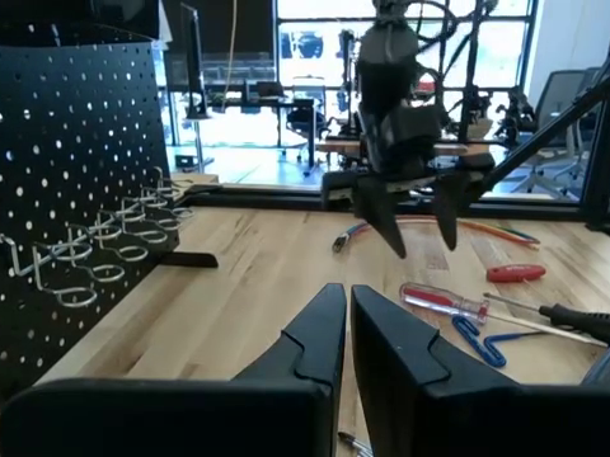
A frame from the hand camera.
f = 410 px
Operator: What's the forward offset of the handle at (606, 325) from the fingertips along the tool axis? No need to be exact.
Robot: 0.25 meters
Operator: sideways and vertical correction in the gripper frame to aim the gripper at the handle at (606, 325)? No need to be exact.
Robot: 0.28 meters to the right, 0.17 meters down
